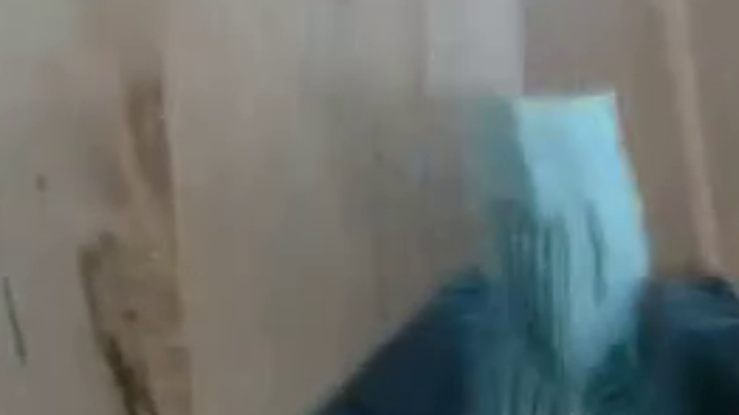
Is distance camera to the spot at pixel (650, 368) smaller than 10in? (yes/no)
Yes.

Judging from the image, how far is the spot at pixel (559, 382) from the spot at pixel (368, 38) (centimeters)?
approx 4cm

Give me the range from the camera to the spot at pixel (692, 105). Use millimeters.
It's about 99mm away.

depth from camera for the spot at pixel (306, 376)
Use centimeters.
The spot at pixel (306, 376) sits about 11cm away.

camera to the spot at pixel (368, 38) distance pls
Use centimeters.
Close to 10cm.

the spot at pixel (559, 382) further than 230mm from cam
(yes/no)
No.

